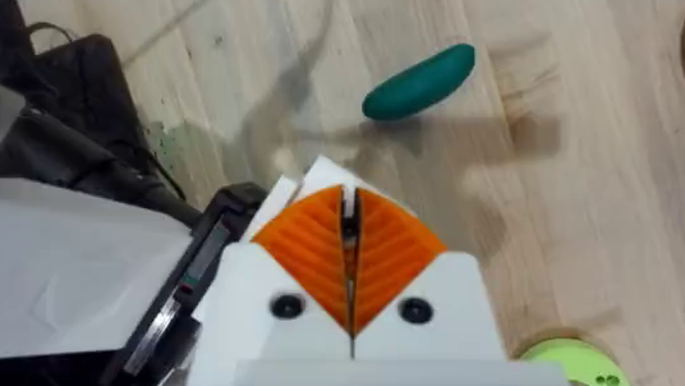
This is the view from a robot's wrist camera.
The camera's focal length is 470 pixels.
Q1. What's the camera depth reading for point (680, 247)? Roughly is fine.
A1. 357 mm

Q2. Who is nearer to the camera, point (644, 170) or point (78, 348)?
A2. Point (78, 348)

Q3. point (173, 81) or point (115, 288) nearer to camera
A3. Point (115, 288)

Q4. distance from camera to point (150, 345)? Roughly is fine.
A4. 202 mm

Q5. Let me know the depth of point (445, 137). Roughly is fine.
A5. 365 mm

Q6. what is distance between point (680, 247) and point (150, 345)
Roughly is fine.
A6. 375 mm

